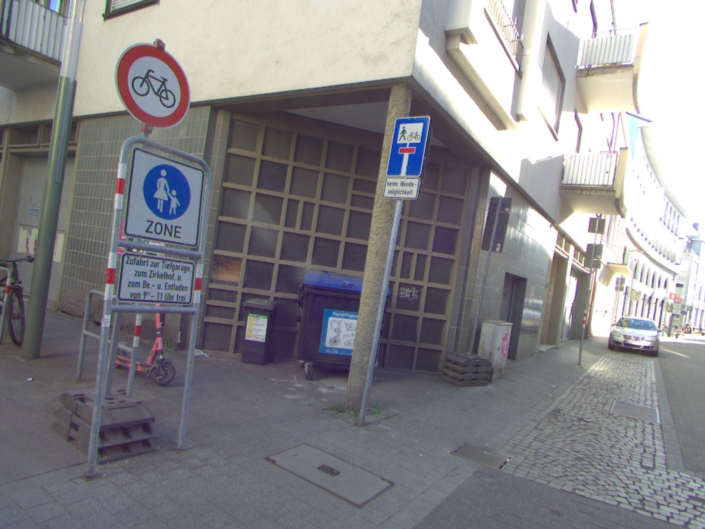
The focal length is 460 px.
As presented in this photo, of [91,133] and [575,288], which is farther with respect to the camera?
[575,288]

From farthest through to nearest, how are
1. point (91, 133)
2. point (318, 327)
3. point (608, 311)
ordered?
point (608, 311)
point (91, 133)
point (318, 327)

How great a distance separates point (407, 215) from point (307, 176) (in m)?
1.75

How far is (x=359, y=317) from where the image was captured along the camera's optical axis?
5.21 metres

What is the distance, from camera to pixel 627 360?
589 inches

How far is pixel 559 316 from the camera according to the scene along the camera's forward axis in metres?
15.6

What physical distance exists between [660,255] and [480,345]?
57492 mm

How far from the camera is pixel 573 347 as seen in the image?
1672 cm

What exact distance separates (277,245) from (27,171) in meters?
8.10

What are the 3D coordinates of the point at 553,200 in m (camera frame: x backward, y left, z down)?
(-11.68, -5.13, -1.58)

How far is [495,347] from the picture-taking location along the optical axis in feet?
25.9

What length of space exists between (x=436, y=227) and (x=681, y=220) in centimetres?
6877

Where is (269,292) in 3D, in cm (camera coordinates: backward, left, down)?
(-722, 130, 43)

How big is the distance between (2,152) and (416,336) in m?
10.9

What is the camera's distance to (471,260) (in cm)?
791

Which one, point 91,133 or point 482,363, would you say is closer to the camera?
point 482,363

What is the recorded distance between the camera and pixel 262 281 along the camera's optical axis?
727 cm

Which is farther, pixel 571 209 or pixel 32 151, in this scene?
pixel 571 209

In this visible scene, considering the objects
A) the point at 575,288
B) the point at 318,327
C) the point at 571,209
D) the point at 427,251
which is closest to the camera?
the point at 318,327

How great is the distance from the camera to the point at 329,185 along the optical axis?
24.4 feet

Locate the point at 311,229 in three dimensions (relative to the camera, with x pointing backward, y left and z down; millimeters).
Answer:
(-7363, 645, -532)

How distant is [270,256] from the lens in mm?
7276

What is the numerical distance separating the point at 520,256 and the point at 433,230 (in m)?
3.33
